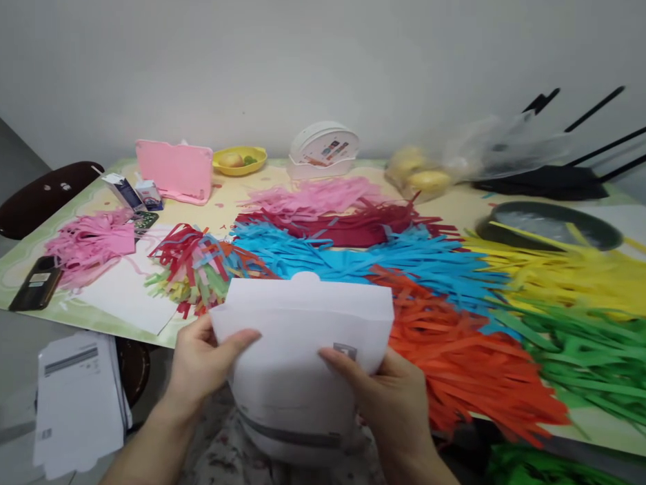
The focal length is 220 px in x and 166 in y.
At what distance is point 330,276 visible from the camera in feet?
1.593

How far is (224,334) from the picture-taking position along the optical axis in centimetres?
20.8

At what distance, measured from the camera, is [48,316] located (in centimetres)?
23.9

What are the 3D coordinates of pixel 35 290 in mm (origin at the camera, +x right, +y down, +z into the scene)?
(-547, 135, 244)

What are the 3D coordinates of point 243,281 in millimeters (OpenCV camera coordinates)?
(-71, 51, 206)

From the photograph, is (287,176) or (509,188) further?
(509,188)

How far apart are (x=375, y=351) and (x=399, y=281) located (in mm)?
243

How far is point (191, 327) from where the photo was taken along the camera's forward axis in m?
0.196

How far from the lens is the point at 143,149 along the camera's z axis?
1.518ft

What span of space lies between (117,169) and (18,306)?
2.301 feet

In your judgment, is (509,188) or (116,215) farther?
(509,188)

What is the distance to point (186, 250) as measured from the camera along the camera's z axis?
0.341 meters

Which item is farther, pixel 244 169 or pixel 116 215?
pixel 244 169

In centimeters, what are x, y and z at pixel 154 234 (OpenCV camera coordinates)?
(-39.3, -3.0, 43.9)

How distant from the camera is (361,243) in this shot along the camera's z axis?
1.868ft

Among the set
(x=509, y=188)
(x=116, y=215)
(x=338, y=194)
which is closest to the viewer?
(x=116, y=215)

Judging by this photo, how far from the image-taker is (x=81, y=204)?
0.449 meters

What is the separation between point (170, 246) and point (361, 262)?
1.187 feet

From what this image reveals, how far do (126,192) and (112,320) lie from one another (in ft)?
1.356

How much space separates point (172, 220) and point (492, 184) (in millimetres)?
817

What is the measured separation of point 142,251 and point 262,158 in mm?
551

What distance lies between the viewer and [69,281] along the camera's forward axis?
0.939 feet

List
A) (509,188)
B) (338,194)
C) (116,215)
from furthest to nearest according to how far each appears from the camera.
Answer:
(509,188)
(338,194)
(116,215)
